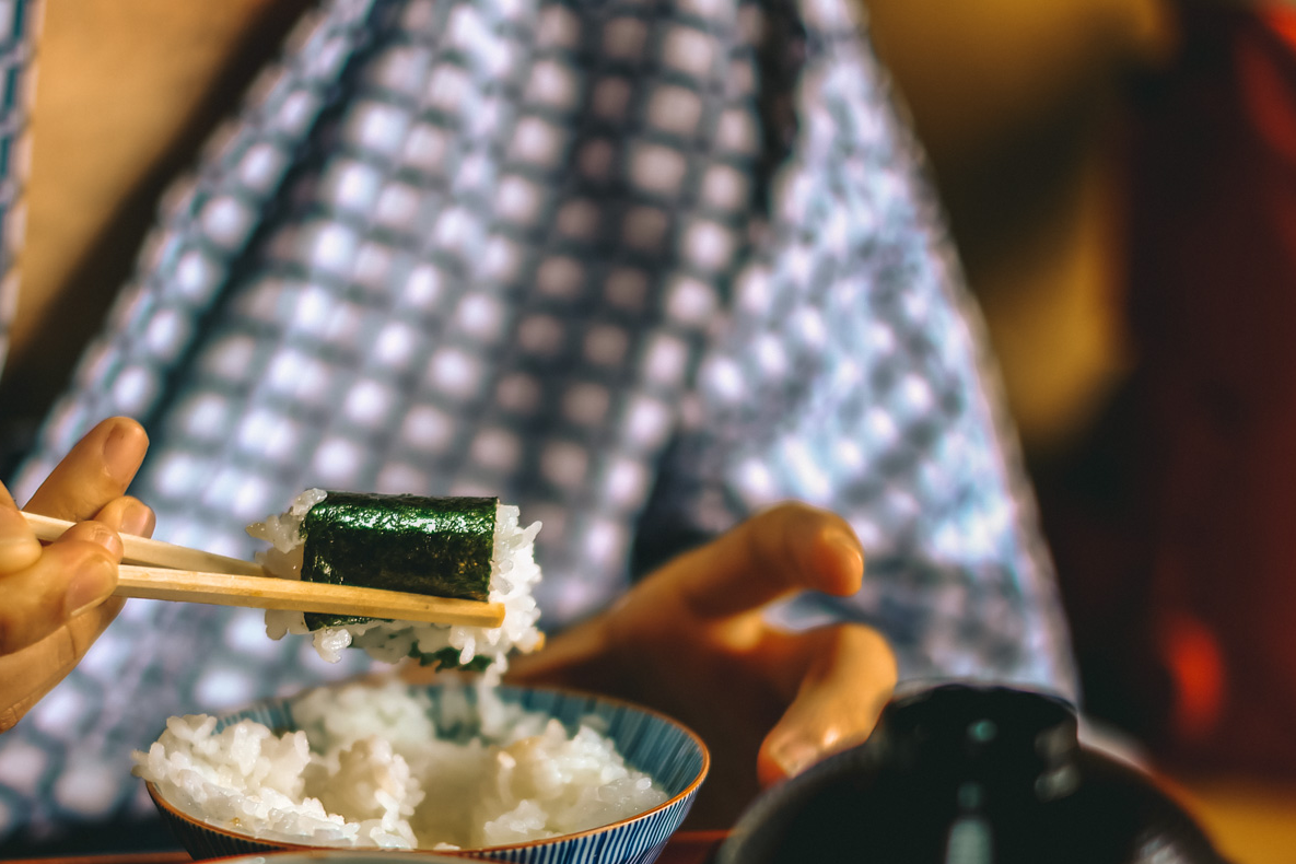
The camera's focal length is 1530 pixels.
[INFO] measured depth of the surface at (831, 850): 23.3 cm
[INFO] measured depth of the rice bowl seen at (545, 854): 31.1 cm
[INFO] the surface at (448, 714) distance from lens: 42.6 cm
[INFO] farther one between the surface at (1000, 818) and the surface at (482, 580): the surface at (482, 580)
[INFO] real distance the surface at (1000, 818) to the rice bowl seen at (545, 854): 10.6 cm
